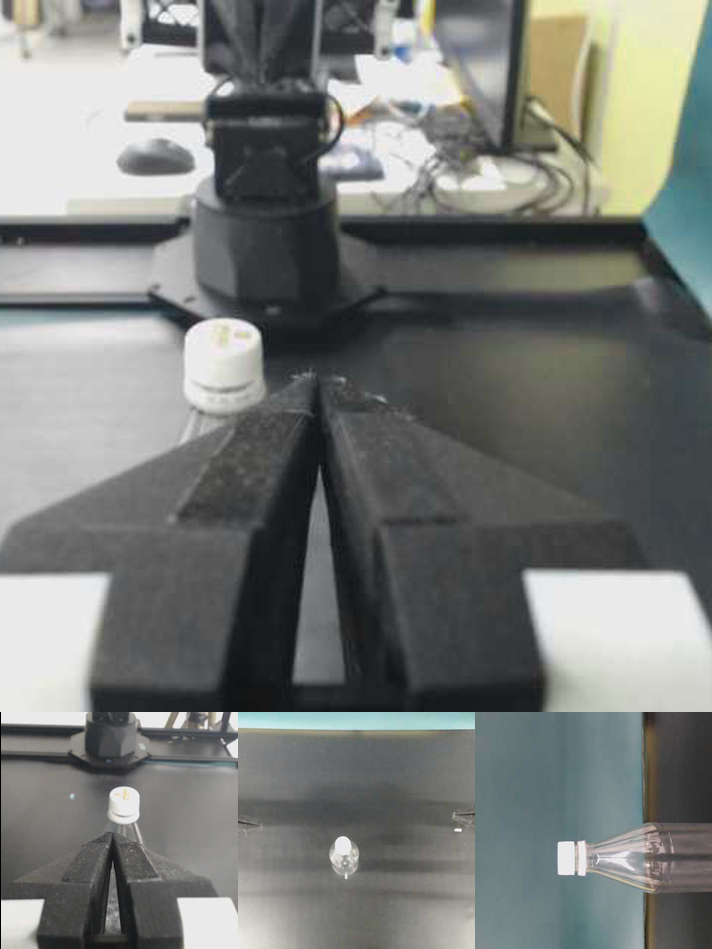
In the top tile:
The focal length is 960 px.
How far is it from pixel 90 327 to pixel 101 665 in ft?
2.227

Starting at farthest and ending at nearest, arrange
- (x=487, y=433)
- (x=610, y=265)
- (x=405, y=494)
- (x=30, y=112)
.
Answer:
(x=30, y=112) > (x=610, y=265) > (x=487, y=433) > (x=405, y=494)

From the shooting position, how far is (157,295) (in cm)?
73.3

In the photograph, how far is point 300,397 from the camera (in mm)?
139

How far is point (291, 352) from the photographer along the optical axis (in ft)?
2.288

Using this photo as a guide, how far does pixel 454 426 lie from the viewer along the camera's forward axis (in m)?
0.610

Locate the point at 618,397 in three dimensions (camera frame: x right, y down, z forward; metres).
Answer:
(0.172, 0.027, 0.641)

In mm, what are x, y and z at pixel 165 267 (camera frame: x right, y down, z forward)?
(-154, -71, 772)

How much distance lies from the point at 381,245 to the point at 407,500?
779 mm

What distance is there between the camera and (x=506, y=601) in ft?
0.257

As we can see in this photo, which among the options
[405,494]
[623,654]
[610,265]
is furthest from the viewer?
[610,265]

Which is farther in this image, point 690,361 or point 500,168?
point 500,168

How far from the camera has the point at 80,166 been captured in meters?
1.220

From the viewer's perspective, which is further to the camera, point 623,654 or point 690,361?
point 690,361

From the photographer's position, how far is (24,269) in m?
0.832

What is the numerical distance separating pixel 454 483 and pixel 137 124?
1.358 m

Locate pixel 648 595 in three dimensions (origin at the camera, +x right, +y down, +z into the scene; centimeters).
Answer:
(2.1, 1.8, 7.2)

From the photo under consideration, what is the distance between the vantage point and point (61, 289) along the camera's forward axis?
2.604ft

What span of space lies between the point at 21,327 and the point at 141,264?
0.148 metres

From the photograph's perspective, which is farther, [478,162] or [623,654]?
[478,162]

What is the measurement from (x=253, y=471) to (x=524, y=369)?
58.0 cm

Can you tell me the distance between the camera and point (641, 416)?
61.9 centimetres
